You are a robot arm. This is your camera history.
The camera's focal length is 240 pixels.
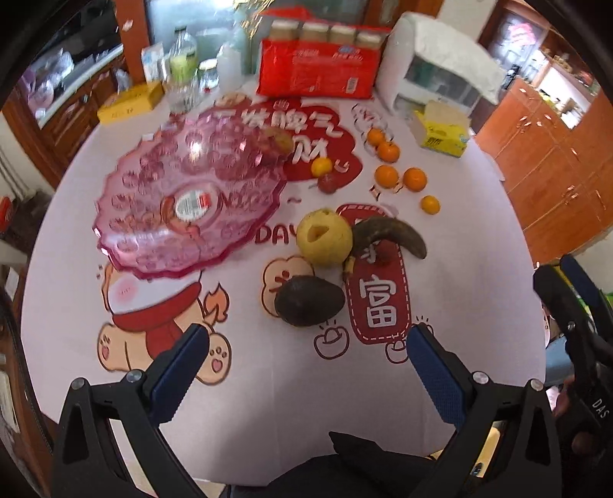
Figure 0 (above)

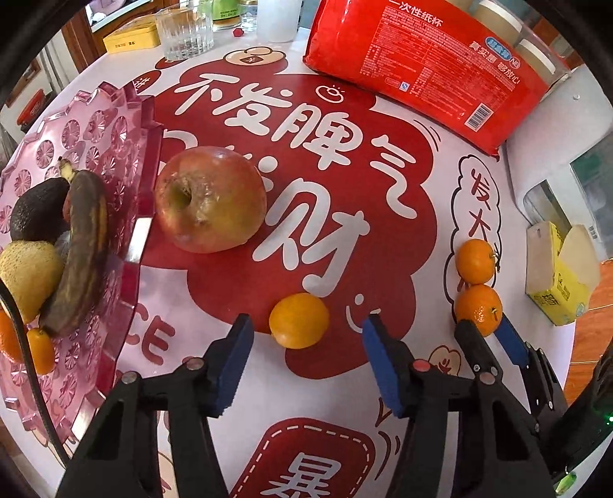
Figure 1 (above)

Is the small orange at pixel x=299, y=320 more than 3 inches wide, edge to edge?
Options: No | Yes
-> No
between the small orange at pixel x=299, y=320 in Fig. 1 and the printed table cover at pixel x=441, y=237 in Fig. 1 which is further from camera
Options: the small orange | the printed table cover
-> the printed table cover
